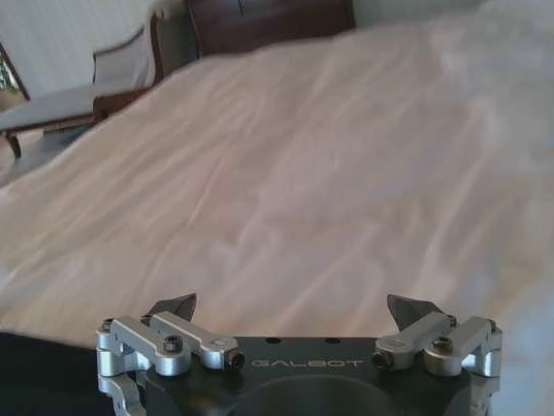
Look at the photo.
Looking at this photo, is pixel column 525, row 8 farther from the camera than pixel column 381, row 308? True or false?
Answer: True.
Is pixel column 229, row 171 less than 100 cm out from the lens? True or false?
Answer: True.
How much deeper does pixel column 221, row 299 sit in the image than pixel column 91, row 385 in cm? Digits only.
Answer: 7.1
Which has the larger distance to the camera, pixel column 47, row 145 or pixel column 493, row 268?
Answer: pixel column 47, row 145
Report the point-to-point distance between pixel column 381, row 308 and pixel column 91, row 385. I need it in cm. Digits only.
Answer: 23.5
